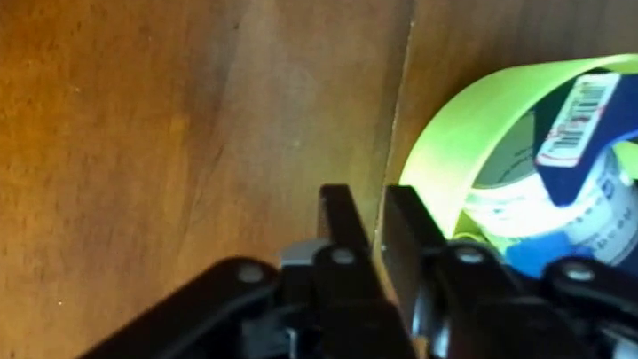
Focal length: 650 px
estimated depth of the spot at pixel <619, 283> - 4.9 inches
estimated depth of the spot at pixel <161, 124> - 7.6 inches
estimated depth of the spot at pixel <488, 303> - 4.3 inches
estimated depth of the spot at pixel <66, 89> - 6.9 inches
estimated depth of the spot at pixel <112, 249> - 7.8 inches
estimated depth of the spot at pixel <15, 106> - 6.8 inches
